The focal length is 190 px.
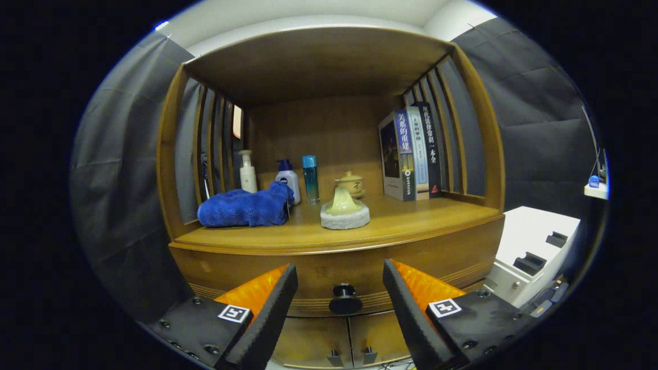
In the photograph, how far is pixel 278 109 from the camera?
0.573 meters

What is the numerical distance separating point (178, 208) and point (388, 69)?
58.6 cm

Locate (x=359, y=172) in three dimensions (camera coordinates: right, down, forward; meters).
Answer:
(0.095, -0.046, 0.576)

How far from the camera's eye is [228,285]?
0.698 feet

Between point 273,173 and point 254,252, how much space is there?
0.413 meters

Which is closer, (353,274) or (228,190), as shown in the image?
(353,274)

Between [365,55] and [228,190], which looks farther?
[228,190]

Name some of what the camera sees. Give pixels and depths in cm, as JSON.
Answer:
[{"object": "blue cloth", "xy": [246, 207], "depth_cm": 28.9}, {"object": "lidded cup", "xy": [351, 183], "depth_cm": 49.4}, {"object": "blue-capped bottle", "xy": [287, 179], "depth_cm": 51.0}, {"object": "teal bottle", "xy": [311, 179], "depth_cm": 51.0}, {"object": "white pump bottle", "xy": [247, 173], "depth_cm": 50.0}, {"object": "closed drawer", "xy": [333, 269], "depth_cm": 20.6}]

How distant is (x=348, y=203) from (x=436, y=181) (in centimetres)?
25.9

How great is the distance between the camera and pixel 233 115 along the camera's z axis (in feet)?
1.653

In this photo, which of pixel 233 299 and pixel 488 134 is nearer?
pixel 233 299

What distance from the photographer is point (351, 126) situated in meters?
0.566

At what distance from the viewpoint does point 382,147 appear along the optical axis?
517mm

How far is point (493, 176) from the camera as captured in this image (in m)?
0.221

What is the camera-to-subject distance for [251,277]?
21.0cm

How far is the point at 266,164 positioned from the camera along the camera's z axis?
1.930 feet

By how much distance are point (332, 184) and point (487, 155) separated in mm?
443

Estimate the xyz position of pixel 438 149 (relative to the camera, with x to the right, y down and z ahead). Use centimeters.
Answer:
(26.3, -10.1, 38.5)
